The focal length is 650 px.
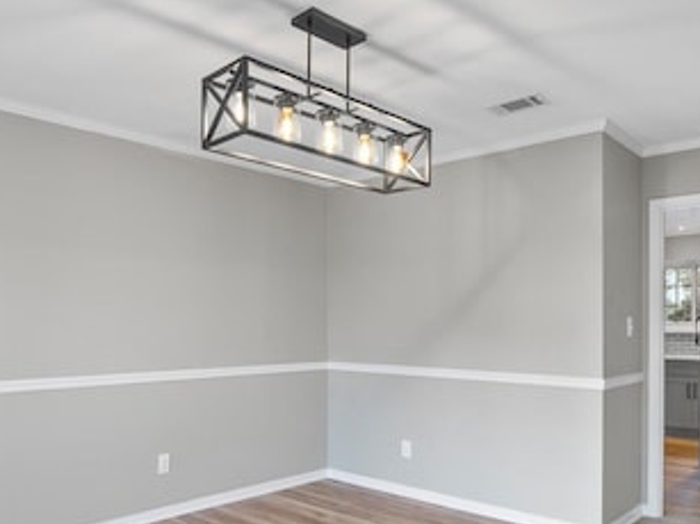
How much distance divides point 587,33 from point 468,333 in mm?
2293

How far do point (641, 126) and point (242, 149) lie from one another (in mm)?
2573

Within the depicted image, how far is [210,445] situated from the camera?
4.53 m

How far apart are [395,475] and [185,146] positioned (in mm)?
2904

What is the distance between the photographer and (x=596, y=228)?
4.24m

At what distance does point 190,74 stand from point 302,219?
225cm

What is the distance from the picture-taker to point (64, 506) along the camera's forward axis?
3644mm

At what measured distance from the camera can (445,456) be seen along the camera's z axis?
4.71 meters

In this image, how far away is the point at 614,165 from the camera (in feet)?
14.5

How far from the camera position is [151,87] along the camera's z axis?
3458mm

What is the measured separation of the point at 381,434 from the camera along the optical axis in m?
5.11

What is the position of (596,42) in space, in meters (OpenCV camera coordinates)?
(1.07, -0.95, 3.08)

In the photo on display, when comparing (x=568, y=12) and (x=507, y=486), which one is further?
(x=507, y=486)

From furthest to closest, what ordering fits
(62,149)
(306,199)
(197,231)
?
(306,199) > (197,231) > (62,149)

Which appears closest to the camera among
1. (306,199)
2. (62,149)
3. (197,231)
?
(62,149)

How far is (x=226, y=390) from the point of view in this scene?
4.68m

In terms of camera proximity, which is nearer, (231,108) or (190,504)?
(231,108)

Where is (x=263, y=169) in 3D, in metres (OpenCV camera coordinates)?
(-0.68, -0.69, 5.01)

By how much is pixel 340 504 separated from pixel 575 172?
9.14ft

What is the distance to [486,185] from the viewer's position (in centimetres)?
475

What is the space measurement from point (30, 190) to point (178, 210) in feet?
3.42

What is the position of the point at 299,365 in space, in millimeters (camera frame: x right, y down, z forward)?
(-427, 865, 5285)

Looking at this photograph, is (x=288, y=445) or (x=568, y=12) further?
(x=288, y=445)
